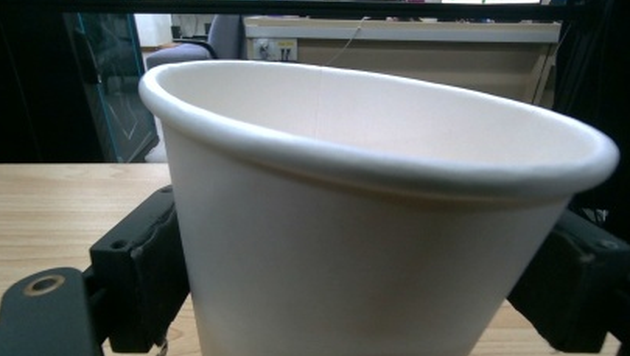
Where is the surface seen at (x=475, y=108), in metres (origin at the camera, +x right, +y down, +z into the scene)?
(0.045, -0.020, 0.094)

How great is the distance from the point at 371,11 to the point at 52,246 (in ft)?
3.071

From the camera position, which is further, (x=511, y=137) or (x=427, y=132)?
(x=427, y=132)

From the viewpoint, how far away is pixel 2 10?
0.928 meters

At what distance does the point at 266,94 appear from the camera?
0.311 feet

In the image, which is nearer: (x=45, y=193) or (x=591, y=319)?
(x=591, y=319)

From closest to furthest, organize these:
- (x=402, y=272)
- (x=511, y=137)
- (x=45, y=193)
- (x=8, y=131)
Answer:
(x=402, y=272)
(x=511, y=137)
(x=45, y=193)
(x=8, y=131)

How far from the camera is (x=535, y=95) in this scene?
1417mm

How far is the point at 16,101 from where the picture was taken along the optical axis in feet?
3.472

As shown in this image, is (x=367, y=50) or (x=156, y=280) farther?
(x=367, y=50)

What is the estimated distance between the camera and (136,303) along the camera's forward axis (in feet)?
0.198

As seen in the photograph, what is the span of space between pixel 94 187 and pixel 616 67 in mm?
1275

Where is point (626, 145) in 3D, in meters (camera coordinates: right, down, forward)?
(0.895, -0.094, 0.976)

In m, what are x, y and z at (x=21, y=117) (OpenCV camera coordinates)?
(-0.955, -0.197, 1.080)

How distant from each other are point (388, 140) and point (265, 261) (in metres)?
0.075

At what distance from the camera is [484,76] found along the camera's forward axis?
4.645 ft

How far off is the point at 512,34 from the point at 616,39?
0.406 metres

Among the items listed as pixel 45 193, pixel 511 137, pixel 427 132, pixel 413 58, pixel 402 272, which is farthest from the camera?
pixel 413 58

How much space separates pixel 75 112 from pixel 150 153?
0.650 metres

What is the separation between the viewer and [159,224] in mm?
68

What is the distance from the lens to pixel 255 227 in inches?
1.95

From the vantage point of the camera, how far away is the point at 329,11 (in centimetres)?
93.2

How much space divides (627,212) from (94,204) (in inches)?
51.62
